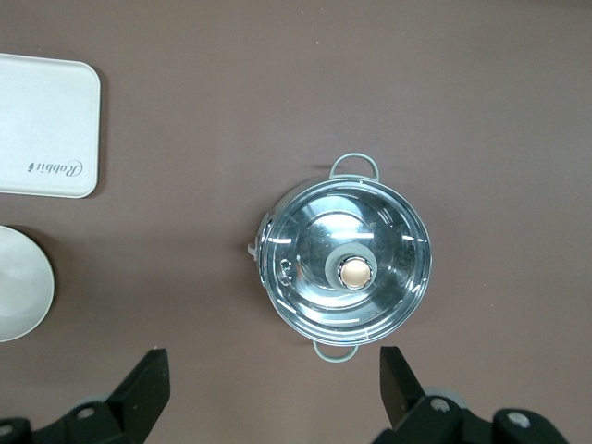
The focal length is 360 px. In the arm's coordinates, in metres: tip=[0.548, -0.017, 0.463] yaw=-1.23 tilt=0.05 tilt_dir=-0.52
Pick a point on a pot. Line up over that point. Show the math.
Pot: pixel (339, 250)
Going straight down, the gripper lands at: (278, 245)
Offset right in the picture ≈ 0.081 m
Offset up in the picture ≈ -0.001 m
Picture right, in the arm's axes = (cos(yaw), sin(yaw)) = (cos(-1.23), sin(-1.23)) = (0.334, -0.942)
Picture up, in the arm's axes = (-sin(yaw), cos(yaw)) = (0.942, 0.334)
Move = offset right · picture right + offset up · picture up = 0.081 · (0.334, -0.942) + (-0.001) · (0.942, 0.334) = (0.026, -0.077) m
Goal = tip + move = (0.548, -0.017) + (0.026, -0.077) = (0.574, -0.094) m
Distance to move = √(0.026² + (-0.077)²) = 0.081 m
Already lined up (within 0.02 m)? 0.081 ≥ 0.02, so no
